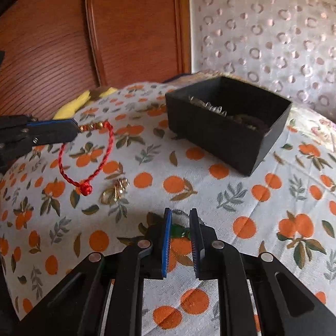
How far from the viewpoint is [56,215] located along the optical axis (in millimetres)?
146

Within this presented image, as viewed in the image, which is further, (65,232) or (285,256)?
(65,232)

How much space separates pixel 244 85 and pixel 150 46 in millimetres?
985

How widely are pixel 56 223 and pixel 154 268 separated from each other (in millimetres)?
141

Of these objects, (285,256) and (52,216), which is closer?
(285,256)

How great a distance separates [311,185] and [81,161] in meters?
0.302

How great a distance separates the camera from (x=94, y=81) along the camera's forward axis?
0.745 m

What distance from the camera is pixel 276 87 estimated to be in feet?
4.613

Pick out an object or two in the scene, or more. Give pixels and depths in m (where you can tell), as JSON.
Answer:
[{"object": "cord bracelet", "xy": [88, 158]}, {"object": "small trinket", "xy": [115, 193], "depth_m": 0.151}]

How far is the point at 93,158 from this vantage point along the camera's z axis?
0.201 m

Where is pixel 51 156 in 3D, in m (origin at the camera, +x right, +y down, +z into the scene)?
(-0.208, -0.022, 0.224)

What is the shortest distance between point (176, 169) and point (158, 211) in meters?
0.052

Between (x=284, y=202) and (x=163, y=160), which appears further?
(x=163, y=160)

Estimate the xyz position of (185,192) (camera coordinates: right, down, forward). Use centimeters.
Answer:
(1.6, 2.3, 15.0)

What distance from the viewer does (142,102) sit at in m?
0.299

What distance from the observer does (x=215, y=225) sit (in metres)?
0.124

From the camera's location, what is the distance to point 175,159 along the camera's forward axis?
0.594 feet

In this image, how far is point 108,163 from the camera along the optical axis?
0.623 ft
